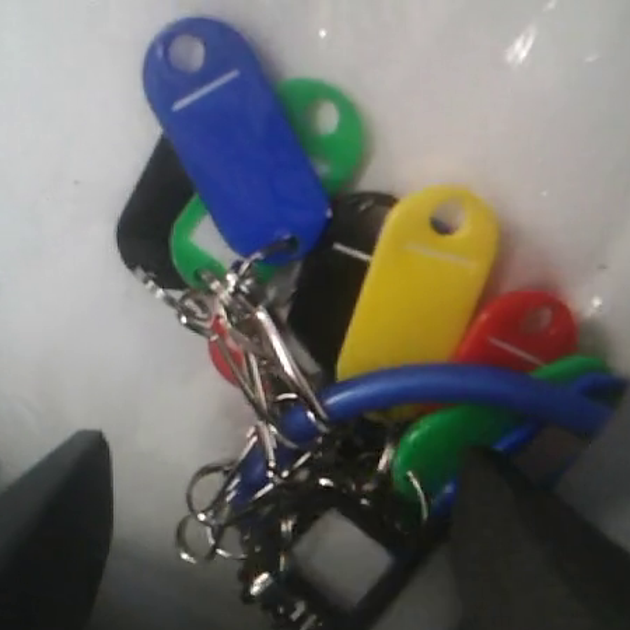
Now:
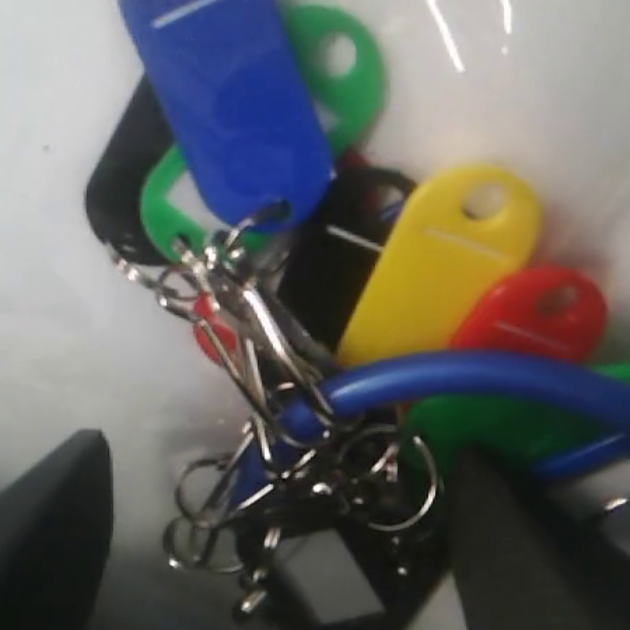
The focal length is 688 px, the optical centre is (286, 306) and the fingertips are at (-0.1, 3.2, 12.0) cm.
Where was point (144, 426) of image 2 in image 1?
[161, 435]
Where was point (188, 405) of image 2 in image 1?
[201, 416]
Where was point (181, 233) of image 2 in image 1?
[204, 267]
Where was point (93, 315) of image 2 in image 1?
[121, 333]
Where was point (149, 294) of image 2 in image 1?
[171, 312]
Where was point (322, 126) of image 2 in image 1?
[315, 174]
